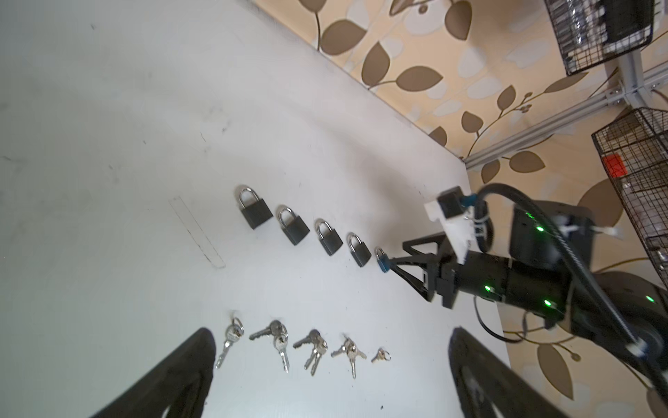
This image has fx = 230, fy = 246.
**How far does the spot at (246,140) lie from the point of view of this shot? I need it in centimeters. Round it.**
34 cm

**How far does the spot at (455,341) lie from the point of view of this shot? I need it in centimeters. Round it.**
9 cm

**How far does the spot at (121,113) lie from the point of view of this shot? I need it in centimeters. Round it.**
25 cm

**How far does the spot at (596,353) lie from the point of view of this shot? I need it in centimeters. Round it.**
56 cm

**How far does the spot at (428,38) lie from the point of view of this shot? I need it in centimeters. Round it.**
51 cm

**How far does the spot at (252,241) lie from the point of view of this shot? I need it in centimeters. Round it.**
30 cm

